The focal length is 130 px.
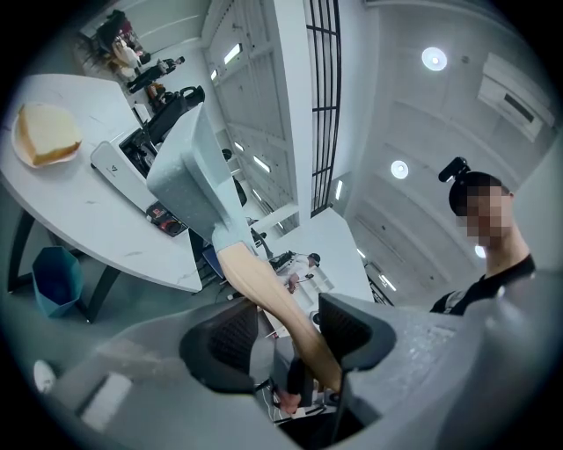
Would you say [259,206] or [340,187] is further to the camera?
[259,206]

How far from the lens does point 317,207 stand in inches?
175.44

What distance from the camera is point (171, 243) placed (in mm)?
350

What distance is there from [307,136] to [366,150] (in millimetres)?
2494

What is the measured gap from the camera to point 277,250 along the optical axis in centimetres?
390.4

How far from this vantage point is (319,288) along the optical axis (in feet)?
9.98

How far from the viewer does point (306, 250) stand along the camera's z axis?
3.75 meters

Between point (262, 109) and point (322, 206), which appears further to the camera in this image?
point (322, 206)

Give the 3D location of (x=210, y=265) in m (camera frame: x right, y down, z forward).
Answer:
(-0.842, 0.445, 1.382)

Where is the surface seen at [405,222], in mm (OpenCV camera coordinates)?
(4557, -168, 3990)

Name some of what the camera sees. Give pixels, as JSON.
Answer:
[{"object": "pan", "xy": [189, 180]}, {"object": "wooden handle", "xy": [269, 294]}, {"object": "table", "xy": [84, 214]}]

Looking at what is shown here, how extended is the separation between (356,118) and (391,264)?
645.3 cm

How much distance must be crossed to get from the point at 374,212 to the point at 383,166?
2.03 metres

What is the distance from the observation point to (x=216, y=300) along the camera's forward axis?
1.75 metres

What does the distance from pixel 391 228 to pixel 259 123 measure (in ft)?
19.79

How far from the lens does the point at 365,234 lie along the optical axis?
6131mm

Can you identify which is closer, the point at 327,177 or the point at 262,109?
the point at 262,109

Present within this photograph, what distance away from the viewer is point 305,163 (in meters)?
2.59
